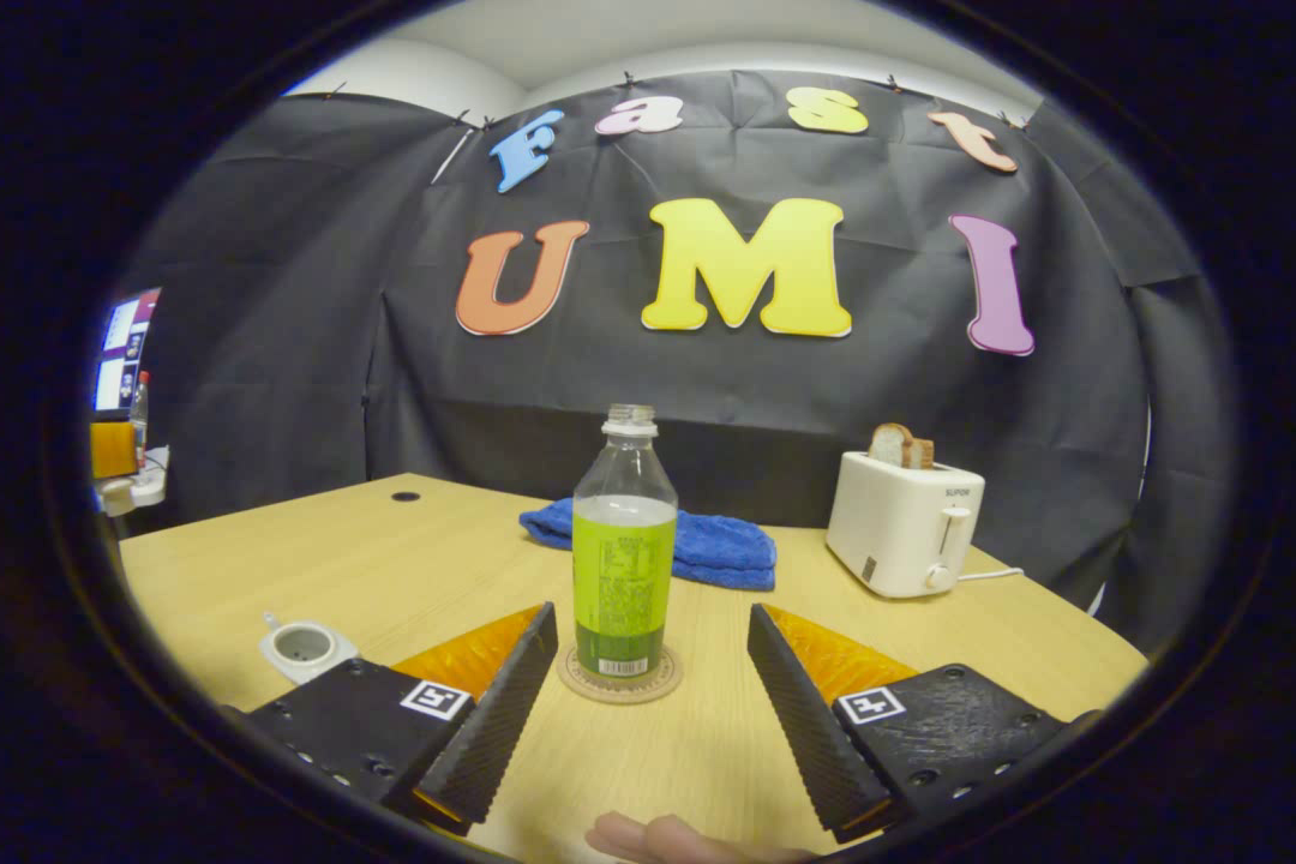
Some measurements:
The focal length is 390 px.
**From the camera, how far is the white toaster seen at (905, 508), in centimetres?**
32.1cm from the camera.

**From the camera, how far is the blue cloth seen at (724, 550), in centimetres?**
41.9cm from the camera.

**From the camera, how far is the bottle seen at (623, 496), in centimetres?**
19.6cm from the camera.

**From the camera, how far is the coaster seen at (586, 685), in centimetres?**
20.5cm from the camera.

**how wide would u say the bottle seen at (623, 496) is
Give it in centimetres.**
About 5.5cm across.

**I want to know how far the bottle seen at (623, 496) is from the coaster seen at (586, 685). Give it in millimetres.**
About 156mm apart.

